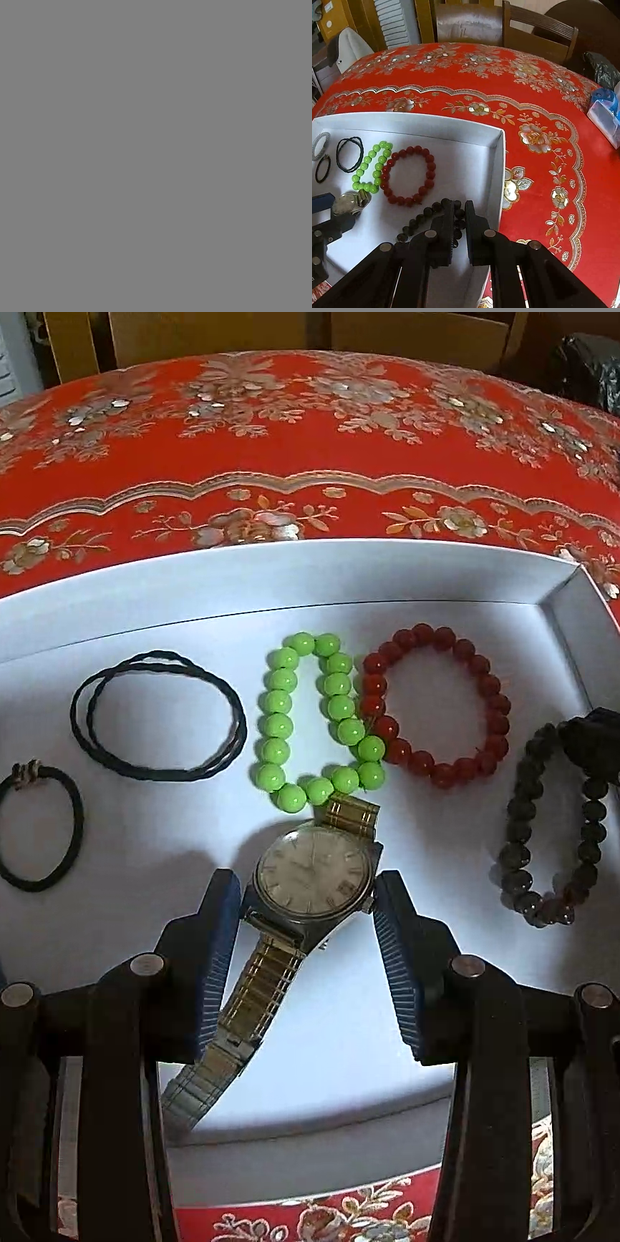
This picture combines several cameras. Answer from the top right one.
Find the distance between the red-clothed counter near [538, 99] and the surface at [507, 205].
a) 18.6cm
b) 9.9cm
a
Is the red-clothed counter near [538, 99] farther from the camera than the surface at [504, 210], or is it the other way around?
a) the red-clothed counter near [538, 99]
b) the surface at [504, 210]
a
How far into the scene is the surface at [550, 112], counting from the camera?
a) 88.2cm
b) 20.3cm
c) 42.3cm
b
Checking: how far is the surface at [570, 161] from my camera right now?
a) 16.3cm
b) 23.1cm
a
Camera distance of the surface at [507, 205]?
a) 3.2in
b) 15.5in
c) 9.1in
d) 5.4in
d
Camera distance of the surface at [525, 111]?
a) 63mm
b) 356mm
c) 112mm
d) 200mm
d
